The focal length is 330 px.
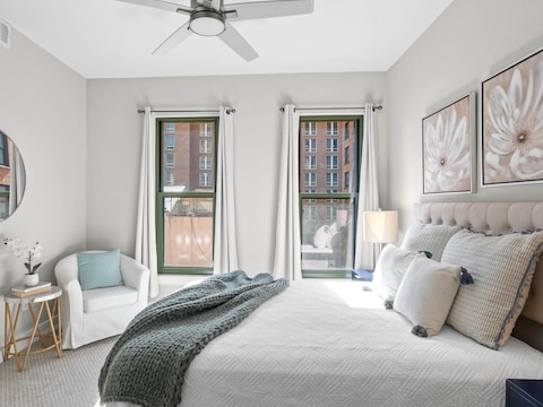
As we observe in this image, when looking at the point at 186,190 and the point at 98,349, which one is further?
the point at 186,190

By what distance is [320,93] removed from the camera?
3.87m

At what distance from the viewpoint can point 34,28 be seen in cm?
271

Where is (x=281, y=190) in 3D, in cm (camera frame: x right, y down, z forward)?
(9, -14, 378)

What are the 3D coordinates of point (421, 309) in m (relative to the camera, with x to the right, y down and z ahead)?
(0.76, 0.54, 1.78)

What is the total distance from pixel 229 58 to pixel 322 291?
2.43 m

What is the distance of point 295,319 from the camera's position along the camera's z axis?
191 centimetres

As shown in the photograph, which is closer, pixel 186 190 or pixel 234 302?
pixel 234 302

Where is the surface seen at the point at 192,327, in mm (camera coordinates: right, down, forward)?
(-401, 626, 1657)

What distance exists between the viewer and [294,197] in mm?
3791

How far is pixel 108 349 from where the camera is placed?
287 cm

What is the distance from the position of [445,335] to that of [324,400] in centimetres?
73

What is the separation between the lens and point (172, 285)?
387 cm

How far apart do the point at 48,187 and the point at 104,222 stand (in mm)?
825

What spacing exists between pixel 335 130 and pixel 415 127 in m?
1.02

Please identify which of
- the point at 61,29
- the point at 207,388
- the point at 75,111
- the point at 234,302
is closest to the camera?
the point at 207,388

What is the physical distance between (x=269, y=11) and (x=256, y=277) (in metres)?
1.92

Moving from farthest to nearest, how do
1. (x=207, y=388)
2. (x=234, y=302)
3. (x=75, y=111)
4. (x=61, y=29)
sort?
1. (x=75, y=111)
2. (x=61, y=29)
3. (x=234, y=302)
4. (x=207, y=388)

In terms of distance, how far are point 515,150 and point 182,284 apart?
10.7 ft

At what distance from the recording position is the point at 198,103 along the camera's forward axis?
3835 millimetres

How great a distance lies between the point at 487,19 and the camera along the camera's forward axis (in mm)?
2214

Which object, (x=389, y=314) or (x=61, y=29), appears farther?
(x=61, y=29)

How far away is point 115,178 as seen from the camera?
383 centimetres
